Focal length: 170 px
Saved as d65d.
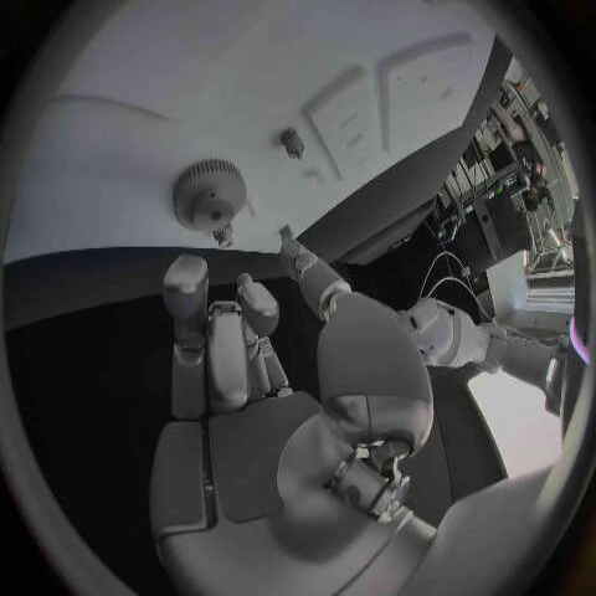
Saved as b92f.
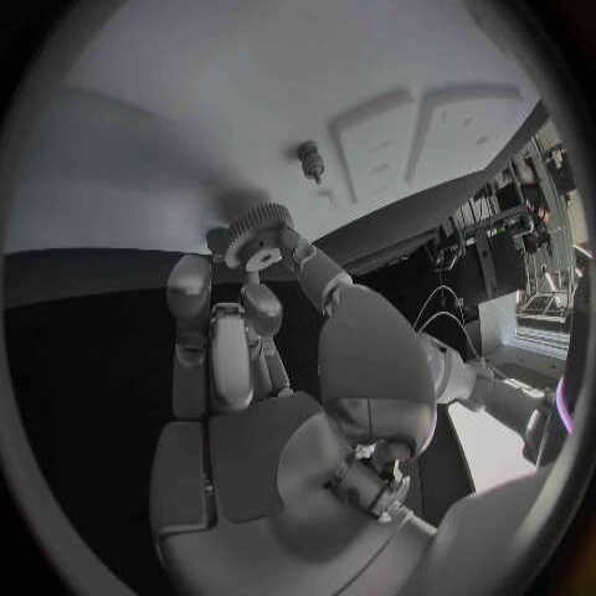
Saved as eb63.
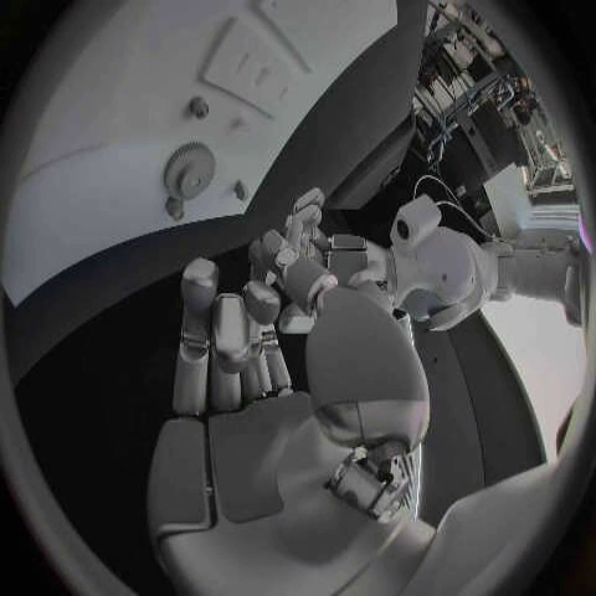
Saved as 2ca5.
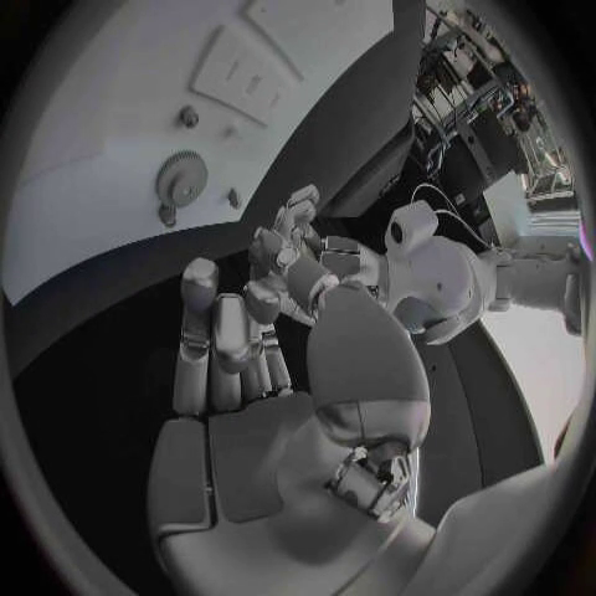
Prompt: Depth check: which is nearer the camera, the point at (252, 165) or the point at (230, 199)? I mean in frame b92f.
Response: point at (252, 165)

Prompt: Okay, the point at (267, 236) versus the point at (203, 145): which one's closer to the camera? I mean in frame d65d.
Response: point at (203, 145)

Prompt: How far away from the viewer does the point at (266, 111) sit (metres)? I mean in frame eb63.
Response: 0.150

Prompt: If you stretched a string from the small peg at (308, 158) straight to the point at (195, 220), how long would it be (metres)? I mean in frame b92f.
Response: 0.095

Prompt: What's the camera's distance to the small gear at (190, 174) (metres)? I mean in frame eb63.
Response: 0.140

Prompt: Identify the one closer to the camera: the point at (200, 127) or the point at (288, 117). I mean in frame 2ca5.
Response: point at (200, 127)

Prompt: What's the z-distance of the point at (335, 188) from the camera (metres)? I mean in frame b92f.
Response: 0.142

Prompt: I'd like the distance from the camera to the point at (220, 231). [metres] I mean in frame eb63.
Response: 0.329

